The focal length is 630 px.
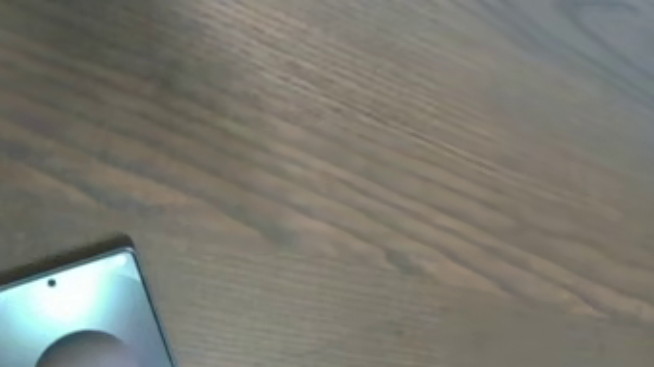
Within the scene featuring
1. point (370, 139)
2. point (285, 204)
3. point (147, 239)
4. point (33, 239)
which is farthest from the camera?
point (370, 139)

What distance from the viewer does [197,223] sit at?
1.044 feet

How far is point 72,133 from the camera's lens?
29.6 cm

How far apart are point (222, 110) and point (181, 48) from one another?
0.125 feet

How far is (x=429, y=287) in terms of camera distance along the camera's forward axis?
0.388m

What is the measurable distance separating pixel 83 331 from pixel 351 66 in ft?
0.729

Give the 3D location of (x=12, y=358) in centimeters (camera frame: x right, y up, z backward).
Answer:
(-13.1, -7.3, -25.2)

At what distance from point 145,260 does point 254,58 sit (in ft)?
0.431

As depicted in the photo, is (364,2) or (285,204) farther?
(364,2)

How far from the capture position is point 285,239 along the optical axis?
1.125 feet

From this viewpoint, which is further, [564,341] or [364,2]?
[564,341]

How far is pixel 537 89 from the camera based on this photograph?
19.15 inches

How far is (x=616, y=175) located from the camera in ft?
1.695

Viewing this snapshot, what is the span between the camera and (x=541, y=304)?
438 mm

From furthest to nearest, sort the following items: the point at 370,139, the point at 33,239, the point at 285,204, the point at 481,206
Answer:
the point at 481,206 > the point at 370,139 > the point at 285,204 > the point at 33,239

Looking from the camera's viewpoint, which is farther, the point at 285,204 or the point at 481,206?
the point at 481,206

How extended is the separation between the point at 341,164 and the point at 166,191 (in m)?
0.109

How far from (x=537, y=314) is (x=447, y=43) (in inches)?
7.87

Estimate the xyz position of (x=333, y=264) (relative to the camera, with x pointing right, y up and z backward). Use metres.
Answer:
(0.004, -0.046, -0.356)

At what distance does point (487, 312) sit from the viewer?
1.343 ft

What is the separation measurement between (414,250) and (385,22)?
15.1 centimetres

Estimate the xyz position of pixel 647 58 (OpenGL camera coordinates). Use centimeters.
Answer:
(29.2, 11.3, -58.0)

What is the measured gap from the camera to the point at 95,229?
291 millimetres
